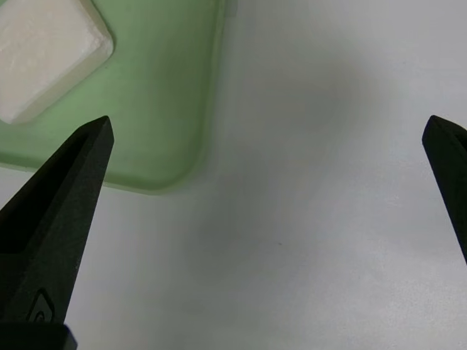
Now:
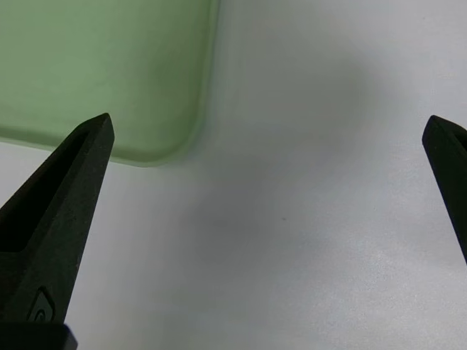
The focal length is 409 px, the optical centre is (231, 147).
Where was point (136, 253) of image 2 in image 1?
[142, 275]
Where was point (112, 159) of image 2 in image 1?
[120, 187]
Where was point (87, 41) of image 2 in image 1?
[98, 77]
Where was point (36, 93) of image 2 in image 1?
[49, 125]
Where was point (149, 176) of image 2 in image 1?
[155, 202]
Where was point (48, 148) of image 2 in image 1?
hidden
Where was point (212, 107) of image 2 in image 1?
[213, 139]
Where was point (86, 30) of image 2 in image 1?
[97, 67]
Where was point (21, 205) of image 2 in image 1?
on the gripper
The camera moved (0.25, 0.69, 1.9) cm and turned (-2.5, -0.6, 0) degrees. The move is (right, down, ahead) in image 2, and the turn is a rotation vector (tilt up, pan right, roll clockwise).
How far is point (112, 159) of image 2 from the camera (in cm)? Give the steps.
Same point in image 1: (120, 187)
Lens distortion: small
With the camera's turn undone = (120, 187) rotated by (2.5, 0.6, 0) degrees = (125, 169)
Parallax in x = 125 - 112 = 13 px
Pixels from centre = 125 - 231 = -106 px
Depth = (focal length * move right - pixels from centre * move ahead) / parallax = (409 * 0.25 - (-106) * 1.9) / 13 = (102.25 - (-201.4)) / 13 = 303.65 / 13 = 23.4 cm
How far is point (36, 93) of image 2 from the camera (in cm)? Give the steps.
Same point in image 1: (49, 125)
Lens distortion: small
With the camera's turn undone = (49, 125) rotated by (2.5, 0.6, 0) degrees = (54, 107)
Parallax in x = 54 - 36 = 18 px
Pixels from centre = 54 - 231 = -177 px
Depth = (focal length * move right - pixels from centre * move ahead) / parallax = (409 * 0.25 - (-177) * 1.9) / 18 = (102.25 - (-336.3)) / 18 = 438.55 / 18 = 24.4 cm
